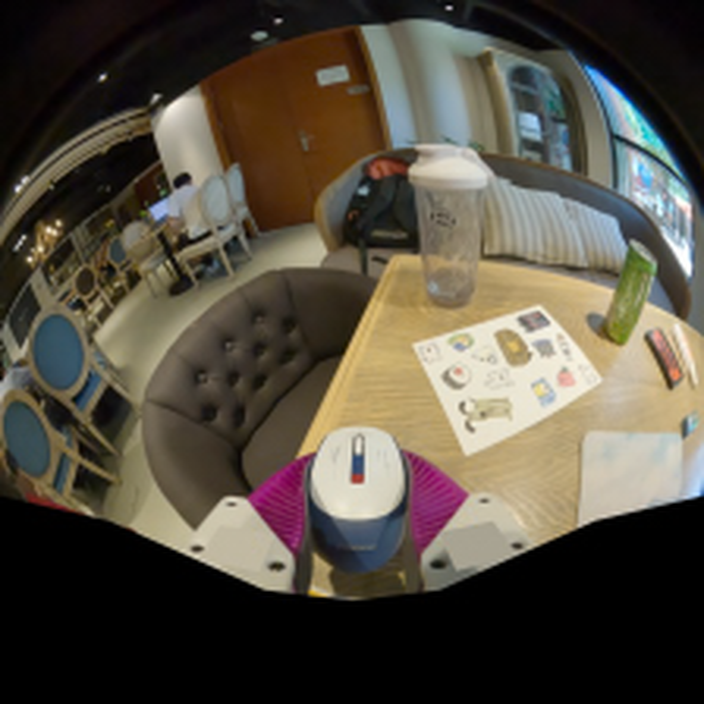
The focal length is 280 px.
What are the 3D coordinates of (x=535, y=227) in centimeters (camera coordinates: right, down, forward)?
(70.3, -47.4, 79.5)

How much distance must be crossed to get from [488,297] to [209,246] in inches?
98.81

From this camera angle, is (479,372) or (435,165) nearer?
(435,165)

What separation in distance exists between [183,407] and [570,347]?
67.2 centimetres

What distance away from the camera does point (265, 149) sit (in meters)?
2.35

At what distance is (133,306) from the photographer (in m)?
2.84

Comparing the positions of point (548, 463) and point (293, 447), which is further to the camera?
point (293, 447)

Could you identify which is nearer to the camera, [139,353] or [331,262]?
[331,262]

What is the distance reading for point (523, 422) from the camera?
234 mm

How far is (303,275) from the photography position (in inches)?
25.69

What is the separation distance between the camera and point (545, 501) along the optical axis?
0.568 ft

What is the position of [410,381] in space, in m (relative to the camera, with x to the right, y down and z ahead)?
(0.064, 0.034, 0.301)

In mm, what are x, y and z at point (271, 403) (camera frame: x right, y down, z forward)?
(-200, 130, 653)

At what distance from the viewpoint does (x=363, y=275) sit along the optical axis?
2.149 ft

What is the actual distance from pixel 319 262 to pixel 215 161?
79.14 inches

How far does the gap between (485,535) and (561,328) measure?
0.35 meters

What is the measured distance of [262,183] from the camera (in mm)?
2697

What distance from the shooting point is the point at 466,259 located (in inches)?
12.22

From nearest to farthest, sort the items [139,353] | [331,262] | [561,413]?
[561,413] → [331,262] → [139,353]

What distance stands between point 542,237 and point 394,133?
6.858 ft

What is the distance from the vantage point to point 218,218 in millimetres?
2057

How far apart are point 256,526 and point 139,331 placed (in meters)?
3.11

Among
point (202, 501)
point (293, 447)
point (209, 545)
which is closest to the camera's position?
point (209, 545)
